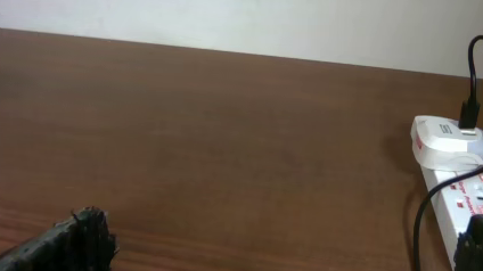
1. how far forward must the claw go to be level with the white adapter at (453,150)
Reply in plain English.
About 22.2 centimetres, forward only.
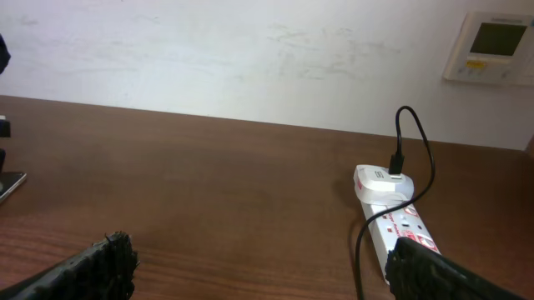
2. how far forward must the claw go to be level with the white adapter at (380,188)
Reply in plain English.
About 22.2 centimetres, forward only.
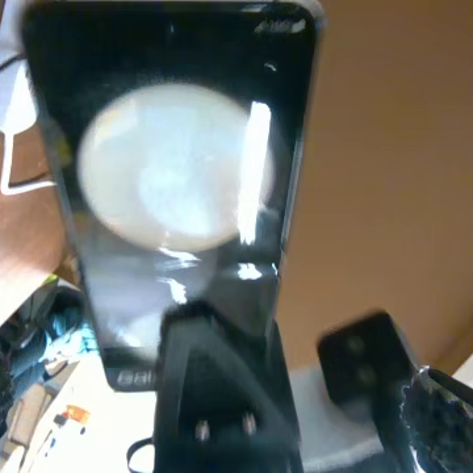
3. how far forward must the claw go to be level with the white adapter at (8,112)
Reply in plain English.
About 31.0 centimetres, forward only.
